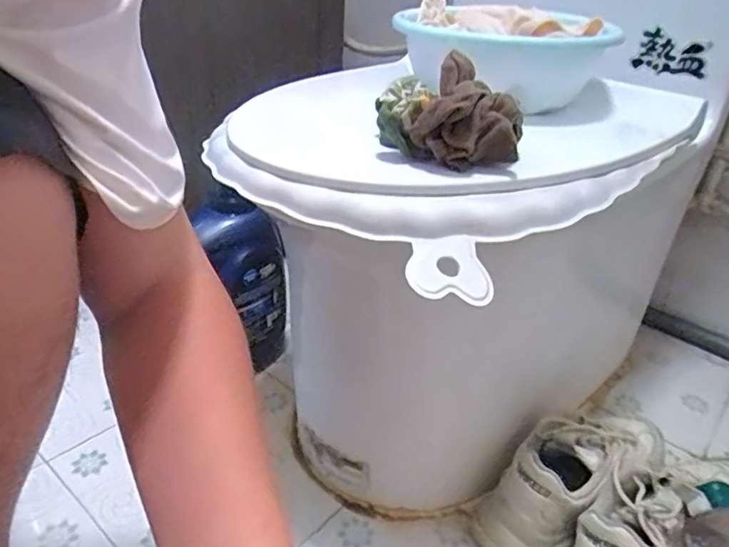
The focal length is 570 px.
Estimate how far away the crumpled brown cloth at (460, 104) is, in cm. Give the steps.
Edge pixels: (422, 111), (517, 159)
Physical span: about 7.7 cm
Apparent span = sqrt((517 - 422)^2 + (159 - 111)^2) = 106 px
Depth = focal length * physical span / apparent span = 570 * 7.7 / 106 = 41.4 cm
